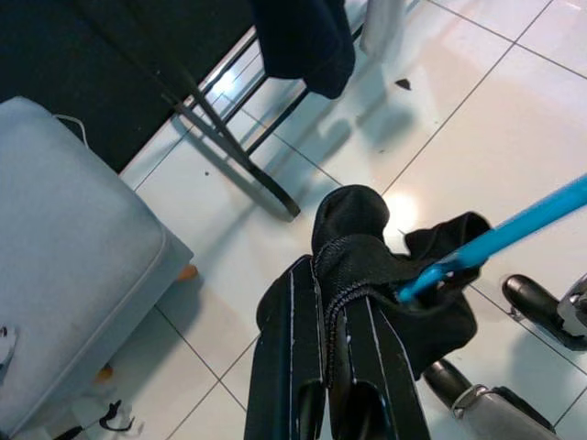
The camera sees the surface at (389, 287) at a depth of 10.1 centimeters.
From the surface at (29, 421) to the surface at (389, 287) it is 80.5 centimeters.
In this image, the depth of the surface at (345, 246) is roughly 10.0 centimeters.
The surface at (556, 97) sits 85.8 centimeters from the camera.
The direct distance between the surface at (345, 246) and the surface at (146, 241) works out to 60.8 centimeters.
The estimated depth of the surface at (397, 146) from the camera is 91.1 centimeters.
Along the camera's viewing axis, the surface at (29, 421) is 64.7 centimeters out.
